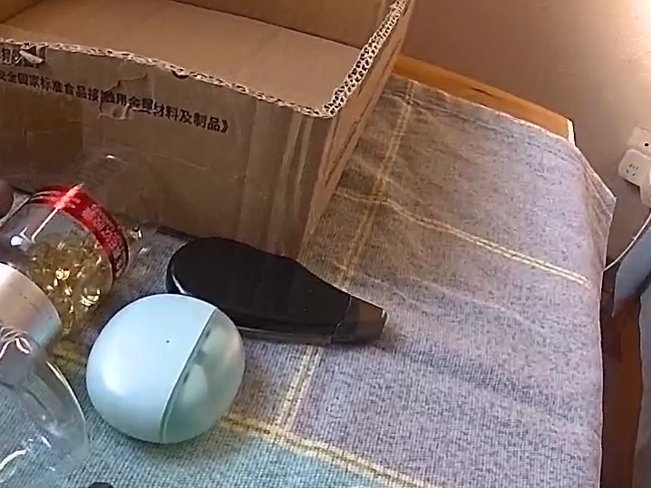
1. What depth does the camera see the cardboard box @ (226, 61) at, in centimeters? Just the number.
38.5
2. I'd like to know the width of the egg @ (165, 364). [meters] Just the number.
0.050
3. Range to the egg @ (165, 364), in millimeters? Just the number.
217
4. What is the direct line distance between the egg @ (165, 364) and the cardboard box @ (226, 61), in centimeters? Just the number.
24.5
